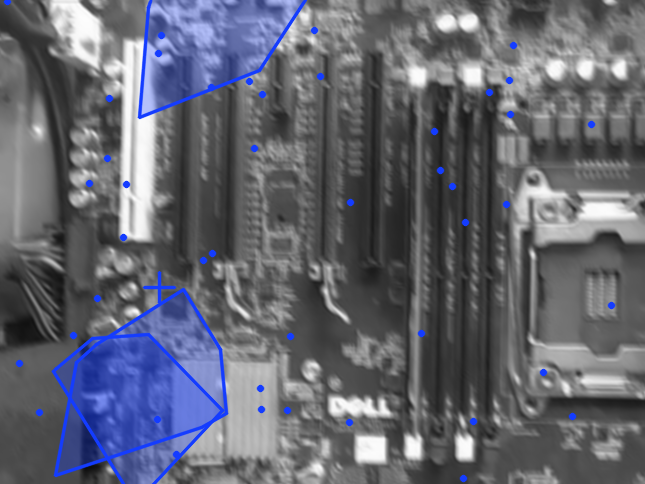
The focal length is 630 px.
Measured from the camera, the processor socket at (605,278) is 25.9 centimeters away.
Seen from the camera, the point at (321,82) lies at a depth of 26.8 centimeters.
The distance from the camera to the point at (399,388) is 26.9 centimeters.
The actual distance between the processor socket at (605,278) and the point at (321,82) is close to 14.6 centimeters.
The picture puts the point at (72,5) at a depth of 26.8 centimeters.
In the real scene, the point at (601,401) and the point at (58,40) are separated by 26.8 centimeters, point to point.
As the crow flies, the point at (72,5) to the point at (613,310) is 26.2 centimeters.
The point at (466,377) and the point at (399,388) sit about 2.9 centimeters from each other.
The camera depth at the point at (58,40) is 25.3 centimeters.
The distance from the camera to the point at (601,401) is 26.0 centimeters.
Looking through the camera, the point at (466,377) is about 26.4 centimeters away.
